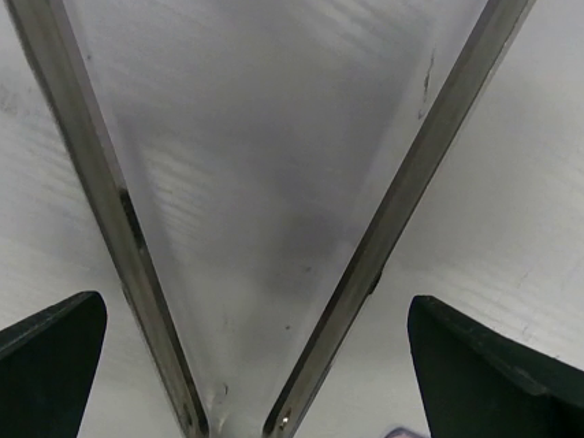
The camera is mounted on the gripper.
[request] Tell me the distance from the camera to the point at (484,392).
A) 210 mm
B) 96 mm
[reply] B) 96 mm
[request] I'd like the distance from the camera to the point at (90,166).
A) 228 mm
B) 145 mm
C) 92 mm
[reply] B) 145 mm
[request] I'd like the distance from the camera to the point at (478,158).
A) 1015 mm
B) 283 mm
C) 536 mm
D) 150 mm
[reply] D) 150 mm
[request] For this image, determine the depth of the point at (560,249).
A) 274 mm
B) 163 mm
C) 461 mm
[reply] B) 163 mm
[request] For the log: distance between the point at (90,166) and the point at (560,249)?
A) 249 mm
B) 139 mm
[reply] B) 139 mm
